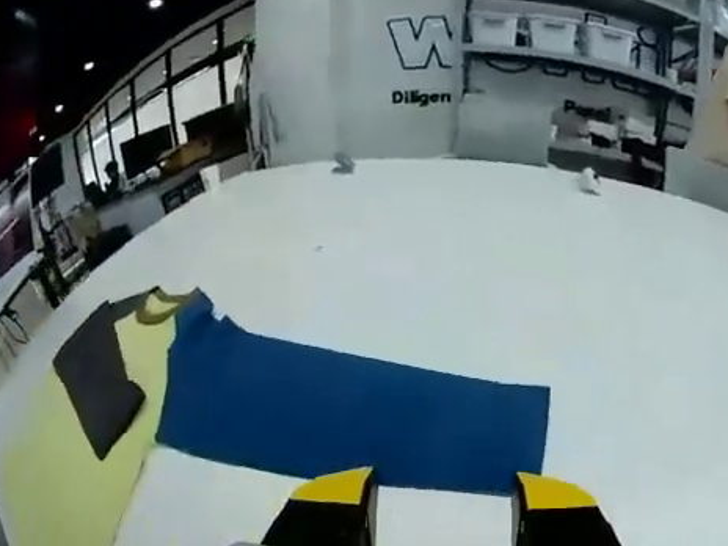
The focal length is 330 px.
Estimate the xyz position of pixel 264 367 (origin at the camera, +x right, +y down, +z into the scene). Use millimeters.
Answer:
(-91, 80, 276)

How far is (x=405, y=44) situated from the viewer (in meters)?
2.132

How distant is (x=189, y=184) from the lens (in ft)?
7.169

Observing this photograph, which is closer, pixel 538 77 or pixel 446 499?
pixel 446 499

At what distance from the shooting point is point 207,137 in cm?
227.3

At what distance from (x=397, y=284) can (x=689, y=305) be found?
0.362m

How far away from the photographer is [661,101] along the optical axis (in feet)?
4.926

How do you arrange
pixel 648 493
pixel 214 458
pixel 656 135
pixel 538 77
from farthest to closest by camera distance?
pixel 538 77 → pixel 656 135 → pixel 214 458 → pixel 648 493

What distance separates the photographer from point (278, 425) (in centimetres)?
22.3

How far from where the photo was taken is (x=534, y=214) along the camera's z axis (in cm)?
50.0

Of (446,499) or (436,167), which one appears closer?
(446,499)

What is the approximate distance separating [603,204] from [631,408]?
1.708 ft

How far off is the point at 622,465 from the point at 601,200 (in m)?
0.607

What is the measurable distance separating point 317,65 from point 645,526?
279.4 centimetres

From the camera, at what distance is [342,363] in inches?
10.61

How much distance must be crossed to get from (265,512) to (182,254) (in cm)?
52.0

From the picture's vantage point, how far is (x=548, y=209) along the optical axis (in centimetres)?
51.3

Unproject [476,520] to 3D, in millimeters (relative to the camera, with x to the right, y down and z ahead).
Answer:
(57, 139, 140)

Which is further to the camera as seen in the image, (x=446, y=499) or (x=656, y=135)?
(x=656, y=135)

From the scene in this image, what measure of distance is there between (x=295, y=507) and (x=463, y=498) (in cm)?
13.0

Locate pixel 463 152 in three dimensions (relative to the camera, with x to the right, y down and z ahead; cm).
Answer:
(48.3, -63.7, 158.8)

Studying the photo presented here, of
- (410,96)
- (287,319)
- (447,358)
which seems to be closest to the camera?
(447,358)

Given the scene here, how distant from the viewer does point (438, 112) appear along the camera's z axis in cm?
233.1
